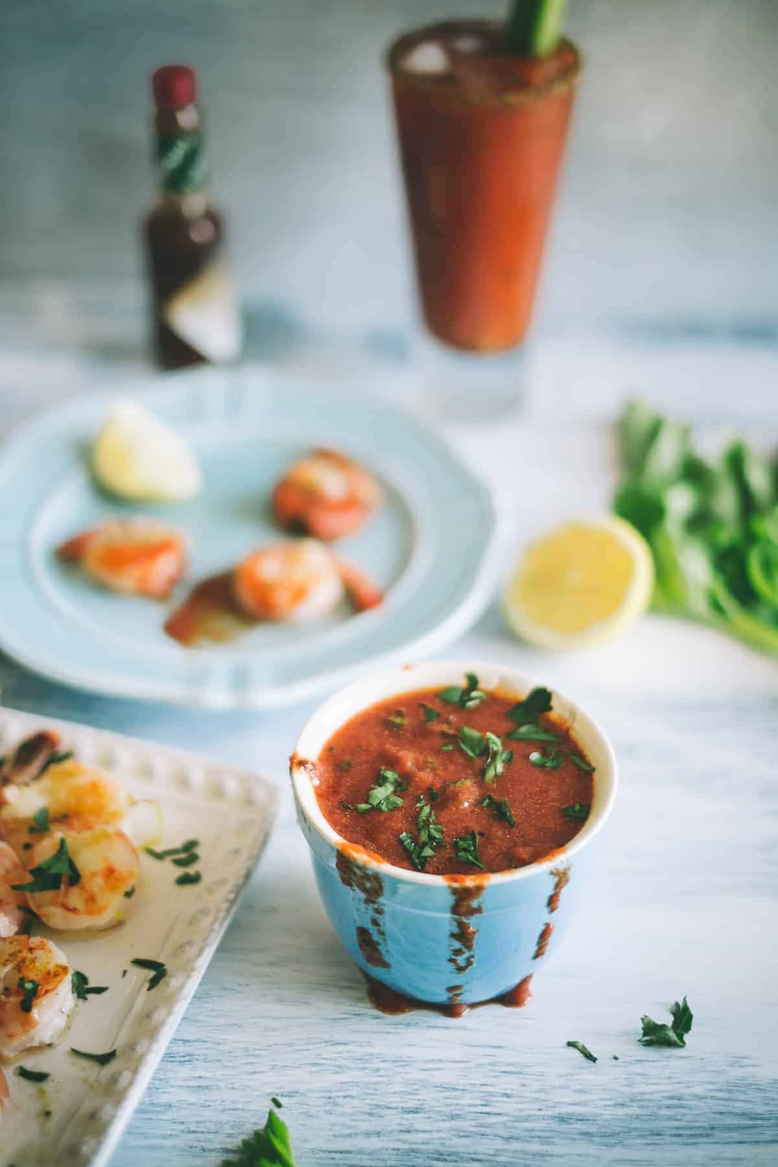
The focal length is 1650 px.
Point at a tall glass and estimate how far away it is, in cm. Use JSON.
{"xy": [478, 174], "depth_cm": 69.2}
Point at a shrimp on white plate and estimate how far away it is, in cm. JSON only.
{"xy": [297, 583], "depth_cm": 64.3}
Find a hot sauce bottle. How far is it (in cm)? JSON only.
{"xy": [185, 237], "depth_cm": 74.0}
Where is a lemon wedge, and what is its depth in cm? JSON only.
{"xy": [580, 583], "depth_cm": 63.7}
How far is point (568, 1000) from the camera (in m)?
0.517
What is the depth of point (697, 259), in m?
0.811
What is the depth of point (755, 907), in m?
0.547
